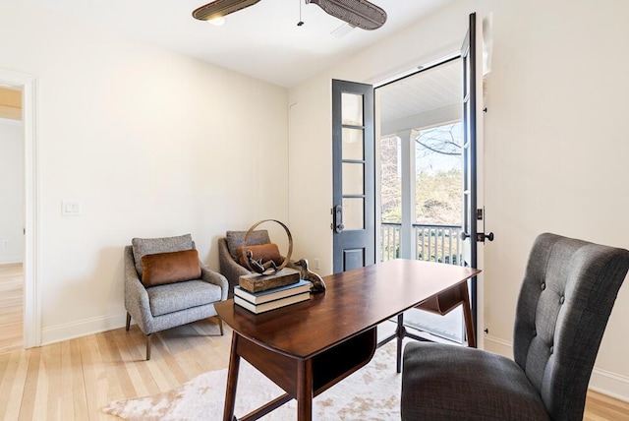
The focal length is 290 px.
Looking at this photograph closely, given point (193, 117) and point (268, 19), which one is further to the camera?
point (193, 117)

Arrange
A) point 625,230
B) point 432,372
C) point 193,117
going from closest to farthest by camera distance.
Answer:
1. point 432,372
2. point 625,230
3. point 193,117

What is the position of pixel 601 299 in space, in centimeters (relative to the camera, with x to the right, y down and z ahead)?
(81, 25, 83)

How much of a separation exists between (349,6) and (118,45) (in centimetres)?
244

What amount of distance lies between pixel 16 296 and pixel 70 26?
10.7ft

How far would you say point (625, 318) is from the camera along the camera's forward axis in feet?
5.67

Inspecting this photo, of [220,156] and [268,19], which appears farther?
[220,156]

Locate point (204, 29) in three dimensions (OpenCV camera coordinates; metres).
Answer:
(-1.03, -1.71, 2.77)

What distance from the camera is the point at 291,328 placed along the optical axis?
0.98 meters

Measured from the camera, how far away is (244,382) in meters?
1.97

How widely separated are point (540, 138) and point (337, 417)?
2.20m

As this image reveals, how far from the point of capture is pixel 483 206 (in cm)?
191

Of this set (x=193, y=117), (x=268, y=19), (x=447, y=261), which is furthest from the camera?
(x=447, y=261)

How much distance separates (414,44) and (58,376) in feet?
12.6

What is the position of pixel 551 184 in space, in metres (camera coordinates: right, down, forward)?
(1.59, -0.17, 1.97)

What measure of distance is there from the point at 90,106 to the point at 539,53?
3.65 m

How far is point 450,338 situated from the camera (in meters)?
2.51

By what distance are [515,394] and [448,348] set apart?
1.07 ft

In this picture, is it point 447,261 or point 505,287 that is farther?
point 447,261

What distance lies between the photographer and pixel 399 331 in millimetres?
2061

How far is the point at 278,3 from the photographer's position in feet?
7.91

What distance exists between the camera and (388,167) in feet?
18.5

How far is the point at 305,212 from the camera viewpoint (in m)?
3.89
